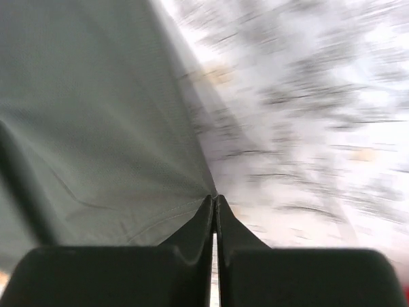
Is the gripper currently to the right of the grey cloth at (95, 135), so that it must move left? yes
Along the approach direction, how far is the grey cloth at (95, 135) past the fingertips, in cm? about 4.9 centimetres
